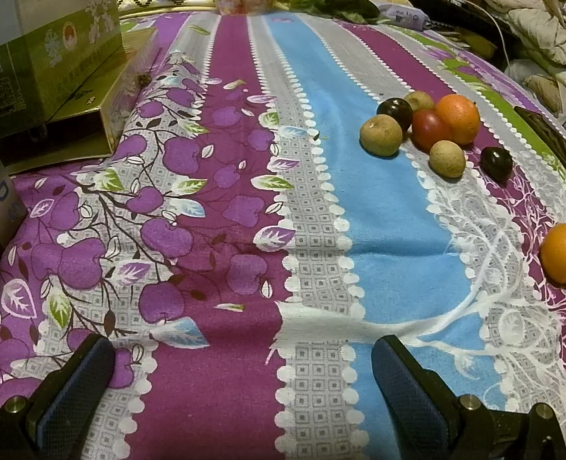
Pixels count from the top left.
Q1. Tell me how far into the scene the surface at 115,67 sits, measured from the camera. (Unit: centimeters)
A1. Estimated at 17.4 cm.

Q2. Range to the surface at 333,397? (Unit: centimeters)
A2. Its depth is about 8.5 cm.

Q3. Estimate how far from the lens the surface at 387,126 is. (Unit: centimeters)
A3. The surface at 387,126 sits about 16.8 cm away.

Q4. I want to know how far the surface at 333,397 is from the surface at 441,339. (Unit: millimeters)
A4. 49 mm

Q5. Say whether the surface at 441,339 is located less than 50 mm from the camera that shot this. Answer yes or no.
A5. No

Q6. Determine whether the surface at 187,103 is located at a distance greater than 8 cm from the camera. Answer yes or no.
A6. Yes

